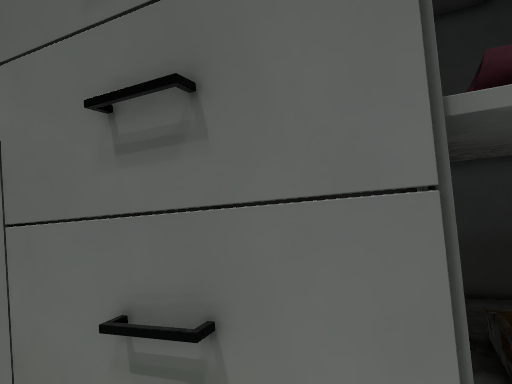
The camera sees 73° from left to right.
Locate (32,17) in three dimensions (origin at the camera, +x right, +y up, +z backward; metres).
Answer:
(-0.312, 0.243, -0.479)

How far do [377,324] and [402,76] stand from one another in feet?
0.685

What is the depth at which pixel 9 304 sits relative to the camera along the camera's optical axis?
50.4 cm

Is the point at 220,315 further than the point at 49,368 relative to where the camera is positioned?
No

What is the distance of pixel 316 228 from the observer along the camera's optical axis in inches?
12.34

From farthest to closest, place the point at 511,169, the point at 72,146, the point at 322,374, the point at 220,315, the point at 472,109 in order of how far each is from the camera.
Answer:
1. the point at 511,169
2. the point at 72,146
3. the point at 220,315
4. the point at 322,374
5. the point at 472,109

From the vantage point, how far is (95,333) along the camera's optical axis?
0.428m

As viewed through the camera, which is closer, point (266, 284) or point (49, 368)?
point (266, 284)

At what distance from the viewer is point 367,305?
295mm

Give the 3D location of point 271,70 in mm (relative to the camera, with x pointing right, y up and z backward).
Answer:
(15, 117, -332)

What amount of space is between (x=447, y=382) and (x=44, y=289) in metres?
0.481

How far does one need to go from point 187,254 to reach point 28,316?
289 mm

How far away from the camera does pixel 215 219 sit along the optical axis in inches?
14.07

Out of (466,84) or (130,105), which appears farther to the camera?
(466,84)

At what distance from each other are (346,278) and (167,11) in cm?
33.9

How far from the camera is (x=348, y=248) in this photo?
302 mm

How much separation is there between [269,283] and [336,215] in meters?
0.093

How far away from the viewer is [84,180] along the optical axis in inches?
17.19

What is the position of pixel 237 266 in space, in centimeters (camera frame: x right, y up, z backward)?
(-1.9, -7.5, -34.7)

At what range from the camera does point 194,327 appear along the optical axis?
1.207ft

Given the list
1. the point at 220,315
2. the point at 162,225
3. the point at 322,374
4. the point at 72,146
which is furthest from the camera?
the point at 72,146

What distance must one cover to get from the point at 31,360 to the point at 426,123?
572mm

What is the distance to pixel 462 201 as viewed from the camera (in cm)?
78.3
